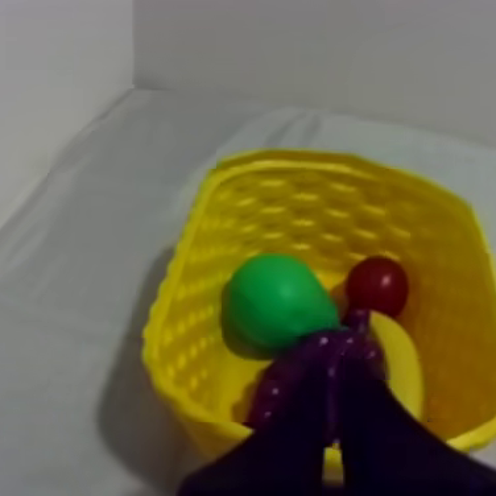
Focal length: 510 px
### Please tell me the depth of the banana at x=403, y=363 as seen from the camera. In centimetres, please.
32.6 centimetres

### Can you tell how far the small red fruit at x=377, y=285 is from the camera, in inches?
14.9 inches

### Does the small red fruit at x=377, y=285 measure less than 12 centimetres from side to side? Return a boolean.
true

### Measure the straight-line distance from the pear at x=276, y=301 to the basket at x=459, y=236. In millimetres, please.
132 millimetres

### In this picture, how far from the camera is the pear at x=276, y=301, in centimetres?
33.0 centimetres

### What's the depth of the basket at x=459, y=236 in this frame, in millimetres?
343 millimetres

